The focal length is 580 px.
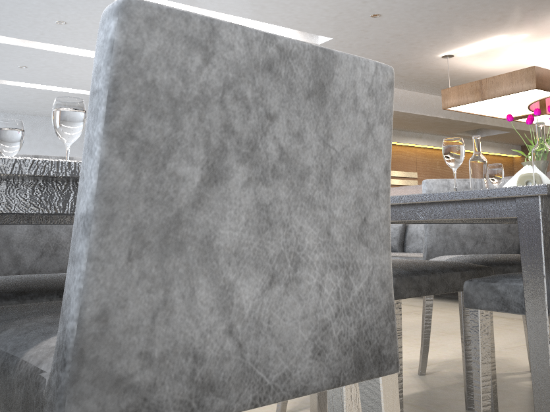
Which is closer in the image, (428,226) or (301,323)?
(301,323)

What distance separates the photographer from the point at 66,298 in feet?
1.65

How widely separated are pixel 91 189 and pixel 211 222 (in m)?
0.12

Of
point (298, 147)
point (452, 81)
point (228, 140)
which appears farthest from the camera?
point (452, 81)

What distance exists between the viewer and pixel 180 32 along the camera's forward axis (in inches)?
20.5

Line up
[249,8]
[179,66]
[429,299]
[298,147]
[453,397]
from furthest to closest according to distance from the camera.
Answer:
[249,8] > [429,299] > [453,397] > [298,147] > [179,66]

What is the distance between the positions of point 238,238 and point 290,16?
16.1 feet

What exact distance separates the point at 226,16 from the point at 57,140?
17.9ft

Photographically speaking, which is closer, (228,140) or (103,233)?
(103,233)

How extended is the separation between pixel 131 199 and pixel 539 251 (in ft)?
2.74

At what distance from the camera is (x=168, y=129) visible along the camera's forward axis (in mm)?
525

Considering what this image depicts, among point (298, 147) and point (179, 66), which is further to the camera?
point (298, 147)

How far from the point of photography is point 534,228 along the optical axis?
1082 mm

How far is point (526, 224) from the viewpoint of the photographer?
109 centimetres

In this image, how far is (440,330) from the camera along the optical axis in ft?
10.9

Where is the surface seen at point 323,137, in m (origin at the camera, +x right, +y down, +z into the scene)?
(0.05, -0.08, 0.65)

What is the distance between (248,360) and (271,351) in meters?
0.03

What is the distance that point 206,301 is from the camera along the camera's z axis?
56 cm

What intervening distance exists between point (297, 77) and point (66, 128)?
47 cm

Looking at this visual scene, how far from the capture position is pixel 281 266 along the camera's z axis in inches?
24.3

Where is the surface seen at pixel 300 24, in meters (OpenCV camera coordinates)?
(0.24, -1.72, 5.38)

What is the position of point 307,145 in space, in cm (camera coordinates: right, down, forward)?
(4, -7, 63)

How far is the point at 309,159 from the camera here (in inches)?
25.0
